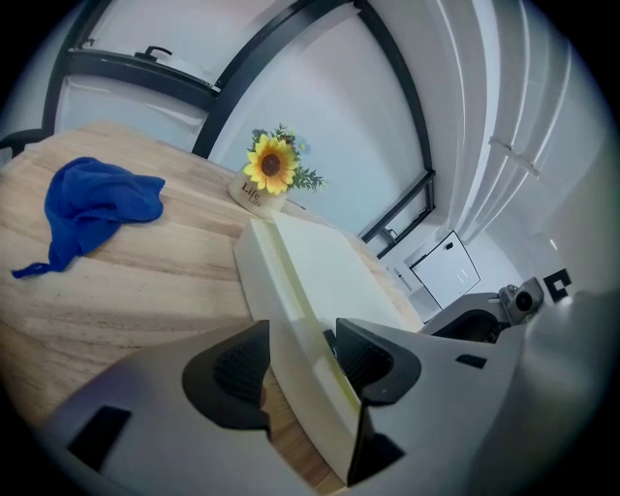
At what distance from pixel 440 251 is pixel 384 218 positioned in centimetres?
114.0

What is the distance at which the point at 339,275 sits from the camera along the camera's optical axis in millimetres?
147

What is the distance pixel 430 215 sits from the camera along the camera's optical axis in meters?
1.751

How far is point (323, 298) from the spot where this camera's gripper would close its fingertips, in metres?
0.016

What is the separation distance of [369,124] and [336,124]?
0.240 m

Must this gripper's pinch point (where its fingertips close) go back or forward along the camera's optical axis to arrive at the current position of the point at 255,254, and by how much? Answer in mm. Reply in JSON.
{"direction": "forward", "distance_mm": 24}

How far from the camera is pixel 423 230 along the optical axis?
180.5 cm

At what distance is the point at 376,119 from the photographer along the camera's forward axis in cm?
67.8

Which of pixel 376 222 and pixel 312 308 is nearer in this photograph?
pixel 312 308

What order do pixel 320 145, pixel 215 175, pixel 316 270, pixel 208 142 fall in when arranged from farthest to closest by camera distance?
pixel 320 145
pixel 208 142
pixel 215 175
pixel 316 270

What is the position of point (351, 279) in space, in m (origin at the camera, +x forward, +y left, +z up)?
(0.154, -0.049, -0.034)

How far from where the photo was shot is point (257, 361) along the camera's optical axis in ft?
0.240

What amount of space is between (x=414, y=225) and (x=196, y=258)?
2.473 m

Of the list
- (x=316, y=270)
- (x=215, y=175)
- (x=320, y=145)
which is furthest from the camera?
(x=320, y=145)

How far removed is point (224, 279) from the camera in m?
0.149

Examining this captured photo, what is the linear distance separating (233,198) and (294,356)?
0.283 metres

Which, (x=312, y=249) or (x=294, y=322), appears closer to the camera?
(x=294, y=322)

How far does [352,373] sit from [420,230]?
2.443m

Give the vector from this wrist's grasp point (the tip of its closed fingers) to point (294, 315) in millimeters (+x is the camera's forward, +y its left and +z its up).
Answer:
(1, 17, -1)

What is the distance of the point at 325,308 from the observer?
11.6 cm

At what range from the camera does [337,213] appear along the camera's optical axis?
3.971ft

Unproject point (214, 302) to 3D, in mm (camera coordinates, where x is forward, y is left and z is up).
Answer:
(124, 90, -53)

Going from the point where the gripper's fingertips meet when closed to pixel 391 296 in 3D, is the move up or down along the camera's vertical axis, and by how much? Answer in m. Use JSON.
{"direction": "down", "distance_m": 0.153}

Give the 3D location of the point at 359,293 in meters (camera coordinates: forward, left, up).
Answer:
(0.149, -0.057, -0.049)

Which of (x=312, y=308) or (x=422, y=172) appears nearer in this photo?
(x=312, y=308)

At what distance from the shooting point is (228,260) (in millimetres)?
170

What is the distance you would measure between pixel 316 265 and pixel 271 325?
0.067 metres
